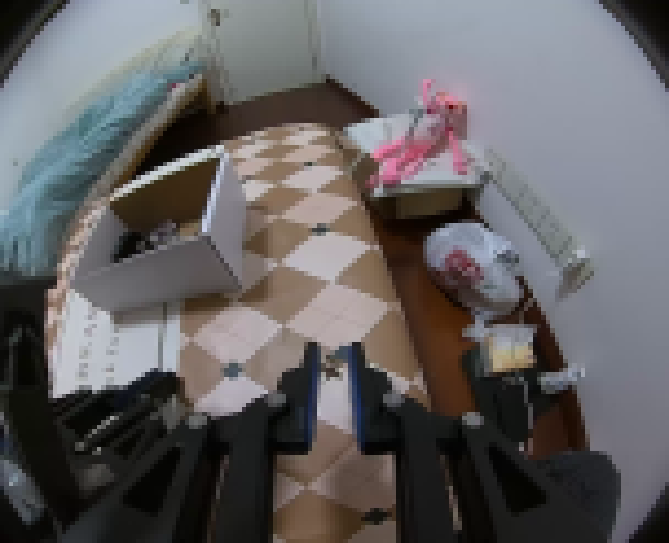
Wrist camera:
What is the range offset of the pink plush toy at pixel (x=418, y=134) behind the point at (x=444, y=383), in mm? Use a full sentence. The range offset of the pink plush toy at pixel (x=418, y=134) beyond the point at (x=444, y=383) is 115 mm.
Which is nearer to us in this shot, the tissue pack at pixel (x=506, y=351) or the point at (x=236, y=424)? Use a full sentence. For the tissue pack at pixel (x=506, y=351) versus the point at (x=236, y=424), closer to the camera is the point at (x=236, y=424).
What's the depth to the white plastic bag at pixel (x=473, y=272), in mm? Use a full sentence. The estimated depth of the white plastic bag at pixel (x=473, y=272) from the camera is 508 mm.
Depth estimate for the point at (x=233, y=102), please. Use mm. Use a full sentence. The point at (x=233, y=102) sits 1806 mm from the camera.
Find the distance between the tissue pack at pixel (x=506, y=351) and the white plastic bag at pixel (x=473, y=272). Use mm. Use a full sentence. The straight-line distance between the tissue pack at pixel (x=506, y=351) and the white plastic bag at pixel (x=473, y=272) is 204 mm.
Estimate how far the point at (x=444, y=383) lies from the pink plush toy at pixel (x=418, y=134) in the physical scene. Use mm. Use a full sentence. As the crow flies, the pink plush toy at pixel (x=418, y=134) to the point at (x=444, y=383) is 714 mm.
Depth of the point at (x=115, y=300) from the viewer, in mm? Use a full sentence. The distance from the camera to the point at (x=115, y=300) comes out to 187 mm.
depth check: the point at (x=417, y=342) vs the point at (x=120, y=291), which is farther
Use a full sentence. Between the point at (x=417, y=342) and the point at (x=120, y=291), the greater distance from the camera belongs to the point at (x=417, y=342).
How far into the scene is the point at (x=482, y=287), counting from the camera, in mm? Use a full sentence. The point at (x=482, y=287) is at a depth of 523 mm.
